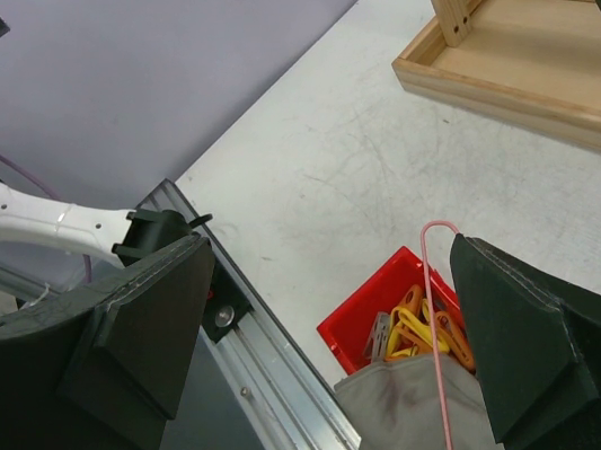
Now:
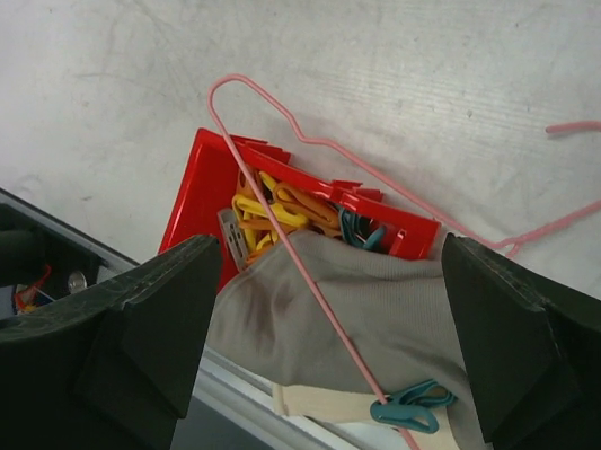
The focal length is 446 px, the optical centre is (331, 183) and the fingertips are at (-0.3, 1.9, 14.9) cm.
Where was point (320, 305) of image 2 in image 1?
[442, 415]
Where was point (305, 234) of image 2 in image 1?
[448, 357]
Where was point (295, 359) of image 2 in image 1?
[408, 445]
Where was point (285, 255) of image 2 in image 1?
[424, 367]
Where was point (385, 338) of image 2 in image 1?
out of view
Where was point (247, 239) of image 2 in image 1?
[388, 343]
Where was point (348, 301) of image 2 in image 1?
[471, 422]
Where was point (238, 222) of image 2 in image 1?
[390, 327]
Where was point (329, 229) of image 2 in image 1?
[462, 367]
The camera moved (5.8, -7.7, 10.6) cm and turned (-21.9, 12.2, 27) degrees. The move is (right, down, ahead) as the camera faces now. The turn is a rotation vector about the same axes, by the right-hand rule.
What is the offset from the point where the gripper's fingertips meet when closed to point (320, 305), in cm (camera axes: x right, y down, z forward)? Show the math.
Match in image 1: (442, 415)
Lens distortion: small
Without the rotation = (442, 415) rotated by (21.9, -12.2, -27) degrees = (385, 183)
Shift in y = 183 - 305 = -122 px
Pixels from centre = 183 - 183 = 0 px
Depth = (focal length * move down - pixels from centre * move ahead) / shift = (446 * (-7.7) - 0 * 10.6) / (-122) = (-3434.2 - 0) / (-122) = -3434.2 / (-122) = 28.1 cm
Right of the camera = (x - centre x) * depth / focal length = (320 - 331) * 28.1 / 446 = -0.7 cm
Down from the camera = (y - centre y) * depth / focal length = (305 - 183) * 28.1 / 446 = 7.7 cm
From the fingertips = (right, down, depth) - fingertips = (-0.7, 7.7, 28.1) - (-0.3, 1.9, 14.9) = (-0.4, 5.8, 13.2) cm
Between the fingers? no
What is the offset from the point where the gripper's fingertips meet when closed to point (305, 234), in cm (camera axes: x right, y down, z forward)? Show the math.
Match in image 1: (448, 357)
Lens distortion: small
Without the rotation = (448, 357) rotated by (21.9, -12.2, -27) degrees = (371, 137)
Shift in y = 137 - 234 = -97 px
Pixels from centre = 137 - 183 = -46 px
Depth = (focal length * move down - pixels from centre * move ahead) / shift = (446 * (-7.7) - (-46) * 10.6) / (-97) = (-3434.2 - (-487.6)) / (-97) = -2946.6 / (-97) = 30.4 cm
Right of the camera = (x - centre x) * depth / focal length = (305 - 331) * 30.4 / 446 = -1.8 cm
Down from the camera = (y - centre y) * depth / focal length = (234 - 183) * 30.4 / 446 = 3.5 cm
From the fingertips = (right, down, depth) - fingertips = (-1.8, 3.5, 30.4) - (-0.3, 1.9, 14.9) = (-1.5, 1.6, 15.5) cm
Between the fingers? no
